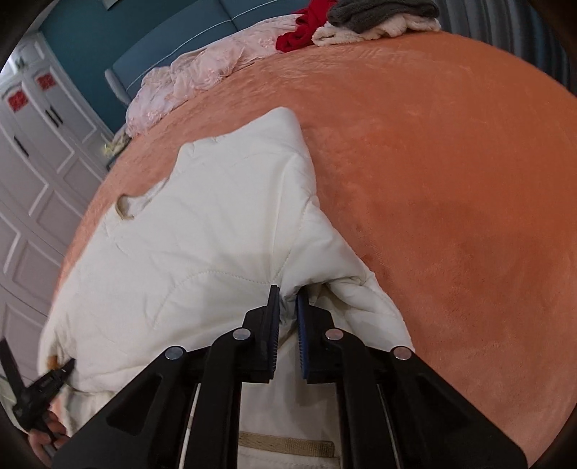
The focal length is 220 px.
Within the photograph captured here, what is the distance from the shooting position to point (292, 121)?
19.9cm

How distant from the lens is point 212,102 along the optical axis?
0.56 metres

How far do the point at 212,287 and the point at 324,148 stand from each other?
168 millimetres

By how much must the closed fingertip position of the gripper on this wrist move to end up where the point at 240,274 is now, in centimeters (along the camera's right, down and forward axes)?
(-3.1, -1.2, 0.3)

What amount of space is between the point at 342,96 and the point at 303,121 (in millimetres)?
80

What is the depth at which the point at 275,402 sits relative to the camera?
3.45 inches

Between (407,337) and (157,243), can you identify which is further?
(157,243)

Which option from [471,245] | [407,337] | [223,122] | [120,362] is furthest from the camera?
[223,122]

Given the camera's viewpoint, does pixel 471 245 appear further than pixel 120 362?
No

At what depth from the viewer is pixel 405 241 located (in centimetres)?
12.8

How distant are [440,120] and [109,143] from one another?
2.19 metres

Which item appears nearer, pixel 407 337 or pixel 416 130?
pixel 407 337

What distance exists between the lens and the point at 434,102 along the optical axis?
19.8 cm

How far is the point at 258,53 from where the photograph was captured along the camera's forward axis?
78.7cm

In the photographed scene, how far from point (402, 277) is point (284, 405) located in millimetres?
96

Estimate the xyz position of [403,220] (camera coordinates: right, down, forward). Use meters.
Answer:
(0.078, -0.009, 0.136)

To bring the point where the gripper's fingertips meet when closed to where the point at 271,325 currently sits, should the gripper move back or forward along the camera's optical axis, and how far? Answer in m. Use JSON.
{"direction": "back", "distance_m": 0.045}

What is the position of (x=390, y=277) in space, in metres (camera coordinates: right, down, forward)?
(0.060, 0.025, 0.121)

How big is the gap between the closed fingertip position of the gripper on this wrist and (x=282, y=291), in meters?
0.03

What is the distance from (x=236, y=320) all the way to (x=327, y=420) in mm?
74

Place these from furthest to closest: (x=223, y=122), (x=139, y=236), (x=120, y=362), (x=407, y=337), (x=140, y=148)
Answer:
1. (x=140, y=148)
2. (x=223, y=122)
3. (x=139, y=236)
4. (x=120, y=362)
5. (x=407, y=337)

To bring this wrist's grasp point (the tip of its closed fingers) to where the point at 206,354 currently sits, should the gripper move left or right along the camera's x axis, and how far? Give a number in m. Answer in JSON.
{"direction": "left", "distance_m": 0.032}

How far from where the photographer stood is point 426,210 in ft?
0.44

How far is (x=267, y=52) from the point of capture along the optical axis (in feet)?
2.56

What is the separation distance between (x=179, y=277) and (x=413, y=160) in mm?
212

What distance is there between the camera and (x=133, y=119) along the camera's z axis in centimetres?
93.9

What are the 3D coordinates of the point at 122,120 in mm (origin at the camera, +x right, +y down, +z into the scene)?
(-1396, -958, 1295)
